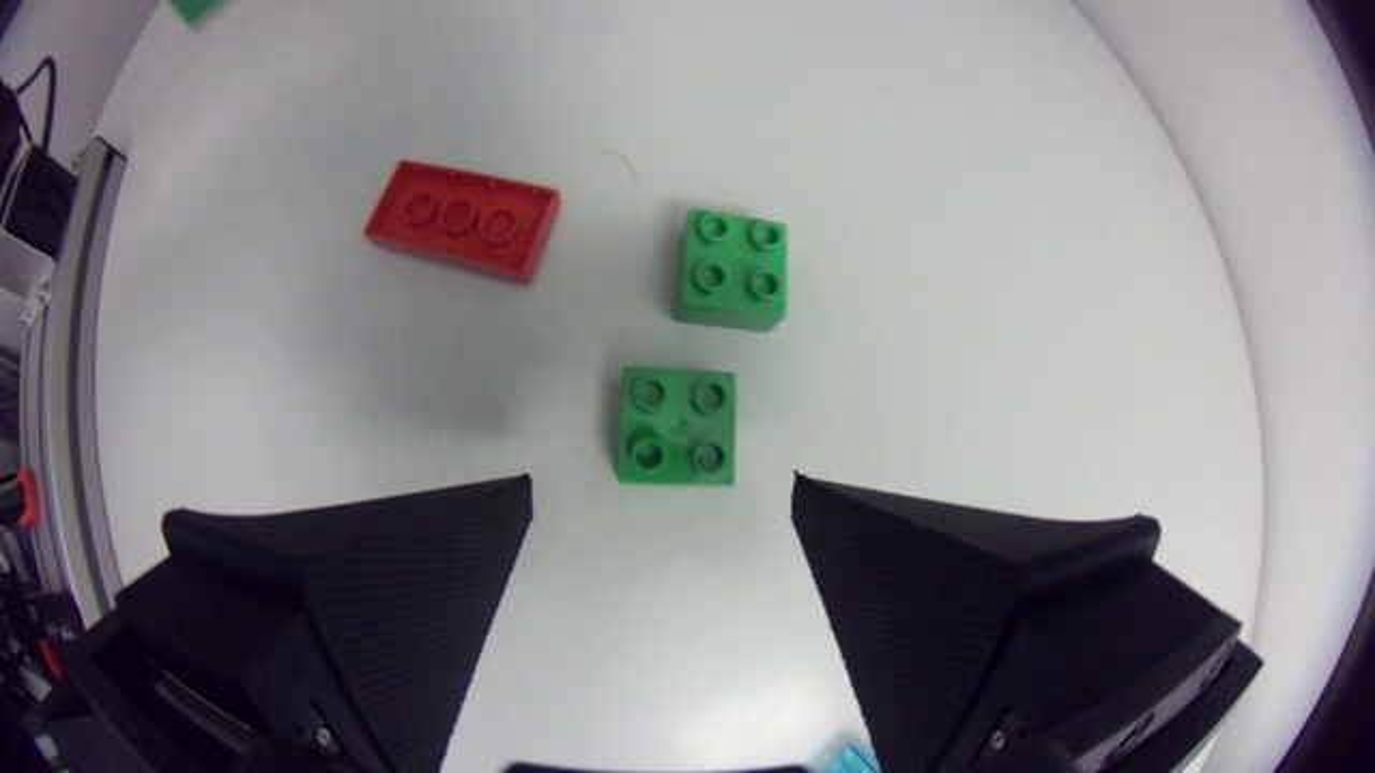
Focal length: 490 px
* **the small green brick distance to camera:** 12.9 centimetres
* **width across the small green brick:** 3.1 centimetres
